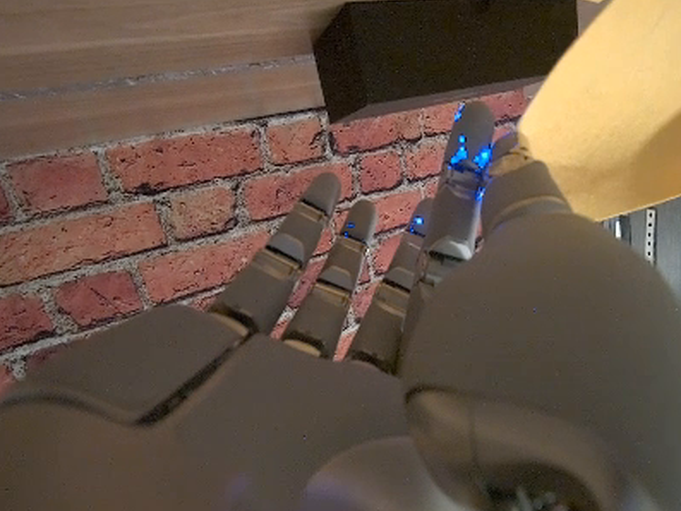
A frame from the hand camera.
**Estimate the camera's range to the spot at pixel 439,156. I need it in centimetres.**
71.1cm

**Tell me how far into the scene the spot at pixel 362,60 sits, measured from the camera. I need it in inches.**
9.4in

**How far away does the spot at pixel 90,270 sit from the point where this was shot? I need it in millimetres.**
543mm

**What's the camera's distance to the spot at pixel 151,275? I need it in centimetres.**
56.7cm

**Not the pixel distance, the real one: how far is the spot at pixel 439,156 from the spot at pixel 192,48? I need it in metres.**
0.533m

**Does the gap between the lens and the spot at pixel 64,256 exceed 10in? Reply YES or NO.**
YES

